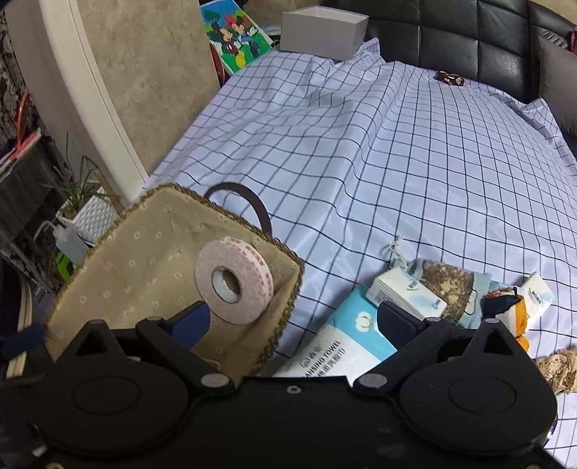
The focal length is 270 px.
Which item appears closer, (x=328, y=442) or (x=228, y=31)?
(x=328, y=442)

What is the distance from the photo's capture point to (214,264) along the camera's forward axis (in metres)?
0.262

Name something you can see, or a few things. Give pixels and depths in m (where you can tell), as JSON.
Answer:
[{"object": "tan fabric-lined basket", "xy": [144, 252], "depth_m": 0.265}, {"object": "small plush toy", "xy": [509, 310], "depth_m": 0.202}, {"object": "white box", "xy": [322, 28], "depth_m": 0.519}, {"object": "lace scrap", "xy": [556, 367]}, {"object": "picture book", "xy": [234, 32], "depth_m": 0.625}, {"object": "blue towel pack", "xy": [343, 342], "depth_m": 0.230}]

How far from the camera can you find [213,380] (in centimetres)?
6.1

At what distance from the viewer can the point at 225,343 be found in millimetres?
271

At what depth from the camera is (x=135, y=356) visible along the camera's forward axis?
0.084 meters

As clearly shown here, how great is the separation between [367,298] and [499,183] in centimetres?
33.0

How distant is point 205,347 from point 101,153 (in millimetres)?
407

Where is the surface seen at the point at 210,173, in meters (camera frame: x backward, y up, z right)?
(-0.395, 0.101, -0.129)

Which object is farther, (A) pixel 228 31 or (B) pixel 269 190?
(A) pixel 228 31

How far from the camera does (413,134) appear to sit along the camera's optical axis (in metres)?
0.440

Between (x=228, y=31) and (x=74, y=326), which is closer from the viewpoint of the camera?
(x=74, y=326)

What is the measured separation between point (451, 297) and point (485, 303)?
0.043 metres

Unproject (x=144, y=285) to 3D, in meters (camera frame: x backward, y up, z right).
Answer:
(-0.278, -0.054, -0.175)

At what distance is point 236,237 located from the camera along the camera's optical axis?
0.860 ft

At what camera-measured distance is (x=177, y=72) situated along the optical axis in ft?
1.626

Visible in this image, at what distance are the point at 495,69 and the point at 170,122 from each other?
1.140m

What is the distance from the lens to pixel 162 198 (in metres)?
0.260
